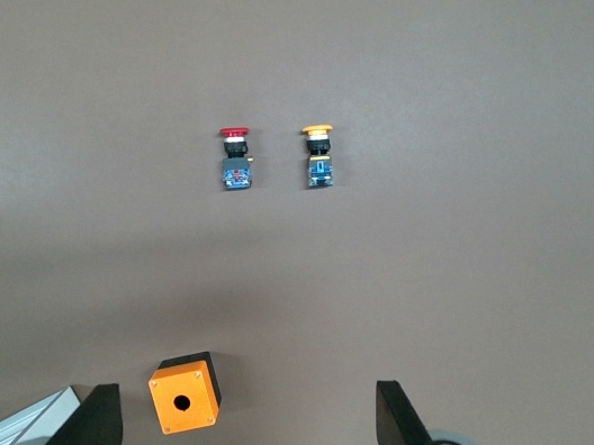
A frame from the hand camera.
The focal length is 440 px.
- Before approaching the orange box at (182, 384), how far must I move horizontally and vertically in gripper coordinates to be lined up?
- left 10.9 centimetres, down 18.6 centimetres
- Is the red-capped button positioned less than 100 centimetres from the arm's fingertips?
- yes
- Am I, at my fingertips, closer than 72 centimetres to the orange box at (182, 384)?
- yes
